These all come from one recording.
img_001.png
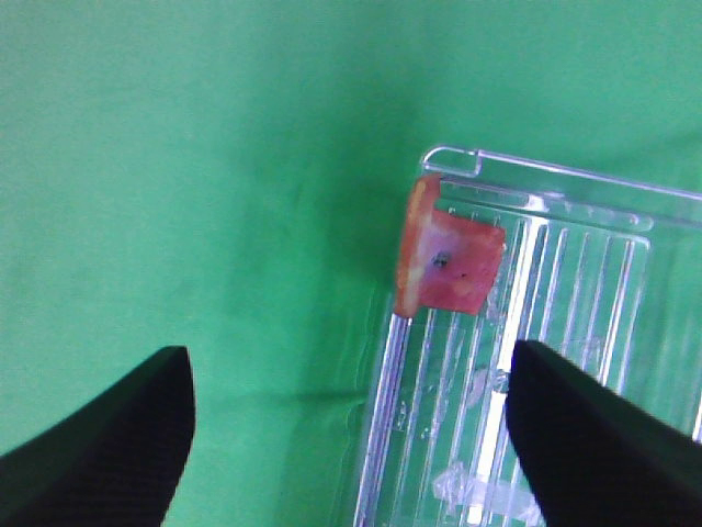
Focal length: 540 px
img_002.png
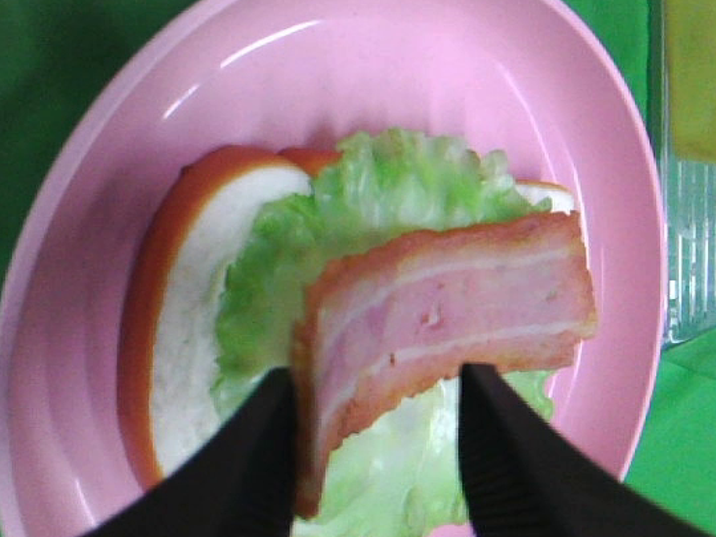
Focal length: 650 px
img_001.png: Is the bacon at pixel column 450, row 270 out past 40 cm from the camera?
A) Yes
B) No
B) No
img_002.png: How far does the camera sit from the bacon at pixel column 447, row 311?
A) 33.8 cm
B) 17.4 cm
B) 17.4 cm
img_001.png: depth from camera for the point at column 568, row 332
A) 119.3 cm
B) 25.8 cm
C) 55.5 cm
B) 25.8 cm
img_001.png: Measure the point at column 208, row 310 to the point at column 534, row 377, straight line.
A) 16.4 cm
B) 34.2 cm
A) 16.4 cm
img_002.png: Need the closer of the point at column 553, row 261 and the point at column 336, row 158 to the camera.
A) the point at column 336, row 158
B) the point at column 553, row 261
A) the point at column 336, row 158
